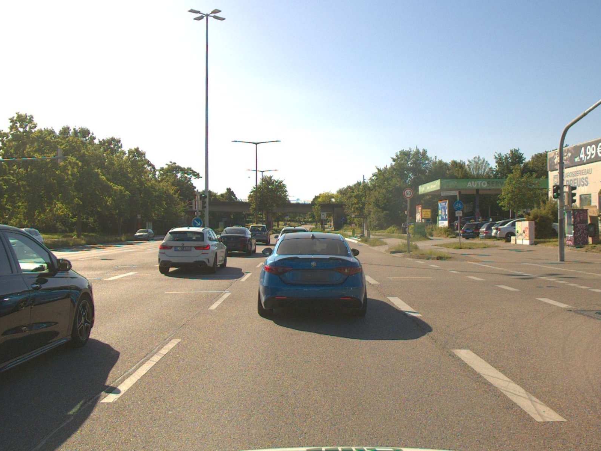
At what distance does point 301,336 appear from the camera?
8686mm

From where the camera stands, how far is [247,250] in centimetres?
3119

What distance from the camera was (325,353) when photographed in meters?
7.48

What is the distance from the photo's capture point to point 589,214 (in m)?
33.2

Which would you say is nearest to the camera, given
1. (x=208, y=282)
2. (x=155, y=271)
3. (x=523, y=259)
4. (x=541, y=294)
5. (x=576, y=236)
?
(x=541, y=294)

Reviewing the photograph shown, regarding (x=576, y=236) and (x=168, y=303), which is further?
(x=576, y=236)

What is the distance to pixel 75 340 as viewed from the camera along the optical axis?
24.5 ft

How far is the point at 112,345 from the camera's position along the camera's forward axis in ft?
25.2

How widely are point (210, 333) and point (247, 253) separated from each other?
22950mm

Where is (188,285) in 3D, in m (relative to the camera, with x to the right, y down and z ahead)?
(-2.91, 1.47, 15.83)

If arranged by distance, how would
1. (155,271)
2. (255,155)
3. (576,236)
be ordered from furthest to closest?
1. (255,155)
2. (576,236)
3. (155,271)

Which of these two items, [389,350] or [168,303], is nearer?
[389,350]

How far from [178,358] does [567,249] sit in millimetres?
29516

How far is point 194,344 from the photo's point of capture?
7987mm

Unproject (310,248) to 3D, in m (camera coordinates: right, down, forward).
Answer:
(0.17, 0.35, 9.68)

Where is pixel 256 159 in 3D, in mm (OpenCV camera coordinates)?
(-5754, -8228, 79877)

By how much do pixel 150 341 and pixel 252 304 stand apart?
12.9ft

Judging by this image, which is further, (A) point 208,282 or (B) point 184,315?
(A) point 208,282

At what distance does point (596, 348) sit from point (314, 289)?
4.01m

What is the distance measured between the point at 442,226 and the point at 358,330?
54584mm

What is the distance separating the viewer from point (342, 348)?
7.75 metres

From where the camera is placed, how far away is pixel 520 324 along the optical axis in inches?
381

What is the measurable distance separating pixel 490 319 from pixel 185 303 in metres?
5.91
